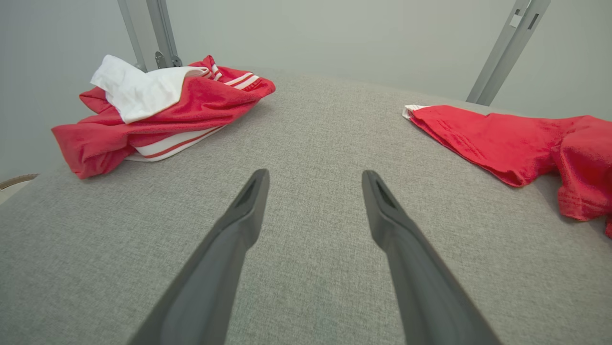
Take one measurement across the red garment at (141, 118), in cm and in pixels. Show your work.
Real size ≈ 20.7 cm
Opposite edges: (58, 142), (272, 82)
Size in the image = √((272 − 58)² + (142 − 82)²) = 222 px
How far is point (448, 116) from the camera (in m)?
0.284
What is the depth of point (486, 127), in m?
0.266
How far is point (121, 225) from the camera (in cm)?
17.6
